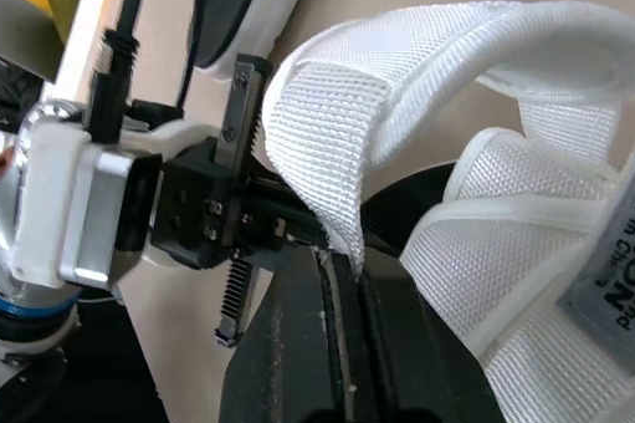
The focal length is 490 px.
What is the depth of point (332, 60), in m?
0.088
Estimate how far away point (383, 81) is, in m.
0.077
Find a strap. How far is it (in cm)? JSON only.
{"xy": [323, 136], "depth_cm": 8.1}
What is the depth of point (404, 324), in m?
0.067
